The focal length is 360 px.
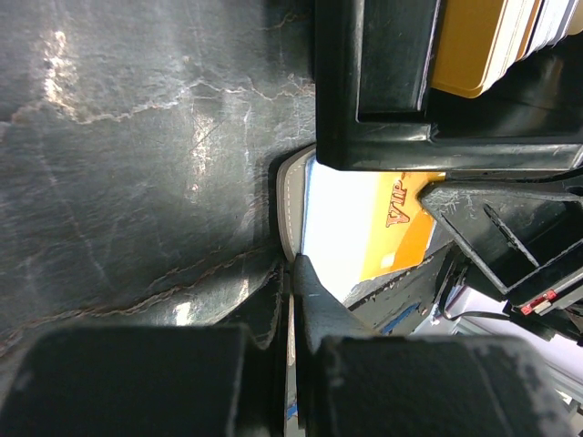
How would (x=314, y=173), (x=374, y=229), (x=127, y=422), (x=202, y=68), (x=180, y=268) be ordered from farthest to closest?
(x=374, y=229)
(x=314, y=173)
(x=180, y=268)
(x=202, y=68)
(x=127, y=422)

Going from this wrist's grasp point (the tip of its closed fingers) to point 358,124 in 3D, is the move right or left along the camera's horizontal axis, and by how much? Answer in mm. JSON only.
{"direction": "right", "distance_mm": 17}

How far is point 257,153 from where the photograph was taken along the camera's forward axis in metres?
0.12

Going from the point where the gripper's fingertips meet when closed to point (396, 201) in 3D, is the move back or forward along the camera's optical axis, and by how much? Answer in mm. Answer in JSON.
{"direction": "forward", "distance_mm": 37}

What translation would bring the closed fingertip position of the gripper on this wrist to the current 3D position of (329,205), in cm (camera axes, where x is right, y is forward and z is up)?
(1.6, 0.1, 2.6)

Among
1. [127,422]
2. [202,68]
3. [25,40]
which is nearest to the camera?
[127,422]

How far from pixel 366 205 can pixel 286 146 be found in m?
0.06

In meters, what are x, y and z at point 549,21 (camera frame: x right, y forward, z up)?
(0.069, 0.097, 0.054)

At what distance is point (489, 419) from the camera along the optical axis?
0.03 m

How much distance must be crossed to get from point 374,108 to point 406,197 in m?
0.11

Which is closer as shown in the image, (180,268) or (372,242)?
(180,268)

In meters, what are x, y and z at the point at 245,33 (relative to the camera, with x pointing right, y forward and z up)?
(-0.014, 0.093, 0.049)

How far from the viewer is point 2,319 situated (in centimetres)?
7.8

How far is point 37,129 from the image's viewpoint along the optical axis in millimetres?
68

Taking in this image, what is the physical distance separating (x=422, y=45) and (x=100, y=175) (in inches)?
3.10

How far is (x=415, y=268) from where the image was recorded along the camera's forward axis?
330 millimetres

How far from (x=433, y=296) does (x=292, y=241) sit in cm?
33.9

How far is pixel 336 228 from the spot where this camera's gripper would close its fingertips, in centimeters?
2.8

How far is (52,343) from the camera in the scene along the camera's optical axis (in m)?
0.03

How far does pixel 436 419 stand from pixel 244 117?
0.09 meters

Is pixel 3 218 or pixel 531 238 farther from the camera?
pixel 531 238

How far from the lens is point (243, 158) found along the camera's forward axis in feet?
0.37

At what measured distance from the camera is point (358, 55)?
0.258 feet

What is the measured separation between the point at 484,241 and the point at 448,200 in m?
0.04

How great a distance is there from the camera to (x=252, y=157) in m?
0.12

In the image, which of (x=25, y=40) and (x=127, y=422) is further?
(x=25, y=40)

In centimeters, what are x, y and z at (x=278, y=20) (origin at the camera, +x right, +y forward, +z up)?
(-0.5, 10.0, 5.6)
